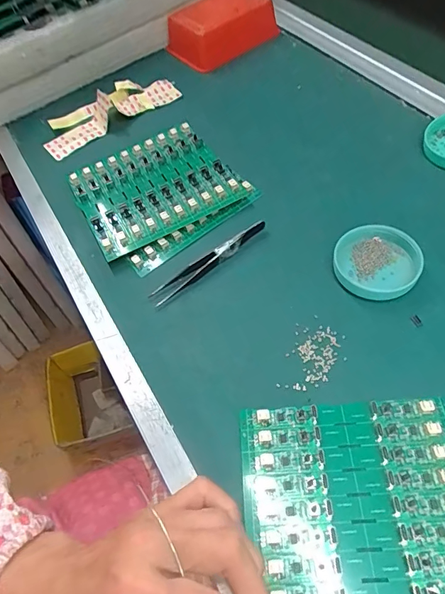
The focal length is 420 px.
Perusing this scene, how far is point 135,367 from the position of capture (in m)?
0.316

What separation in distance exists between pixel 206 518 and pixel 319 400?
0.351 ft

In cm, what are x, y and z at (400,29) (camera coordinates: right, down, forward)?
(35.7, -53.6, 84.9)

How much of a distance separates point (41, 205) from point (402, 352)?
0.366 meters

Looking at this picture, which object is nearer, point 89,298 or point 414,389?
point 414,389

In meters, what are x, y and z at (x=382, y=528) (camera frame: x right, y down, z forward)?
(0.091, 0.132, 0.239)

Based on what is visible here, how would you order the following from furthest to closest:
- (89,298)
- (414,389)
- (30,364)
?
1. (30,364)
2. (89,298)
3. (414,389)

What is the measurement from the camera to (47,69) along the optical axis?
52.1 centimetres

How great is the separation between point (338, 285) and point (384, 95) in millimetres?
259

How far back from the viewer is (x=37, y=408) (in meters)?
1.179

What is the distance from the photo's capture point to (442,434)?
0.262 m

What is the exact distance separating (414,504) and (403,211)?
0.781ft

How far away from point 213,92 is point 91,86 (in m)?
0.171

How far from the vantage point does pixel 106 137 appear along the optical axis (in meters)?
0.492

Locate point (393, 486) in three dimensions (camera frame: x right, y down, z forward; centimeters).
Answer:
(10.2, 11.2, 25.0)

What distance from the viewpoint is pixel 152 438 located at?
28.4cm

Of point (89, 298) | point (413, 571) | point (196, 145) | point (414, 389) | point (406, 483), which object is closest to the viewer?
point (413, 571)

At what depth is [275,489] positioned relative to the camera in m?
0.256

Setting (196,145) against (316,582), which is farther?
(196,145)

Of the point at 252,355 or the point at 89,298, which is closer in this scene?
the point at 252,355

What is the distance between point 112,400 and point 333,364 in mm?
909

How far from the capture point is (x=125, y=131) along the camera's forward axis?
50.0 centimetres

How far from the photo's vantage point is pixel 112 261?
0.368 meters
